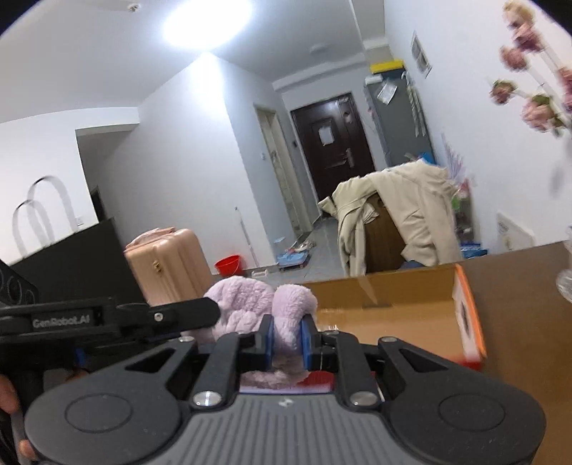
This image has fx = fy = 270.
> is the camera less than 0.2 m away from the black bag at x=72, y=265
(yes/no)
No
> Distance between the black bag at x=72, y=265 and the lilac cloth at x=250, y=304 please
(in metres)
0.4 m
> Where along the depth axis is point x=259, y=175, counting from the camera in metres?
3.1 m
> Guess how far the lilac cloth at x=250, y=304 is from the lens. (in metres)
0.2 m
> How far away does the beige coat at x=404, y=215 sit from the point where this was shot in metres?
1.0 m
